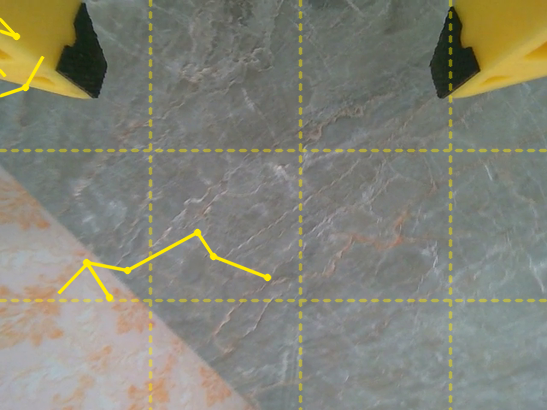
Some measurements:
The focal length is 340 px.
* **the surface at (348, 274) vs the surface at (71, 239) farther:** The surface at (71, 239)
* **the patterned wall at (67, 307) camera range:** 28.1 cm
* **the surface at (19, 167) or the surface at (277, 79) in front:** The surface at (277, 79)
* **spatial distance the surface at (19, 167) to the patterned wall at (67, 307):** 12.6 cm
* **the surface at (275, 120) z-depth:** 17.2 cm
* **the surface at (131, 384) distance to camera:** 29.7 cm
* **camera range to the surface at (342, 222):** 20.0 cm
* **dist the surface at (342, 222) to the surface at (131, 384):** 24.4 cm
